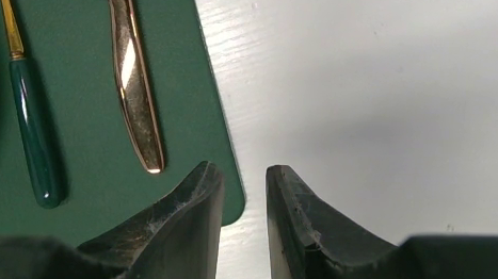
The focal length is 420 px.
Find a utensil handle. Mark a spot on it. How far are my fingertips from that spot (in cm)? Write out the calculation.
Where the fingertips would meet: pixel (242, 171), depth: about 14.9 cm
Utensil handle: pixel (128, 55), depth: about 21.6 cm
Forward = object depth - fingertip depth = 21.6 - 14.9 = 6.7 cm
Right of the fingertips: about -6.0 cm
Down from the fingertips: about -5.1 cm
Distance = sqrt(forward^2 + right^2 + down^2) = sqrt(6.7^2 + (-6.0)^2 + (-5.1)^2) = 10.3 cm
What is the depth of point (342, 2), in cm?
21.4
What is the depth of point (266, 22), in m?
0.217
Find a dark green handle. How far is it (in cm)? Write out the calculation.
Position in the image: (41, 149)
Edges: (21, 59), (52, 207)
Size in pixels = sqrt((52 - 21)^2 + (207 - 59)^2) = 151 px
True size: about 8.1 cm
Distance = focal length * true size / size in pixels = 420 * 8.1 / 151 = 22.5 cm
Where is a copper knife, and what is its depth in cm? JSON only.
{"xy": [130, 77], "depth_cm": 21.7}
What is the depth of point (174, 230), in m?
0.083
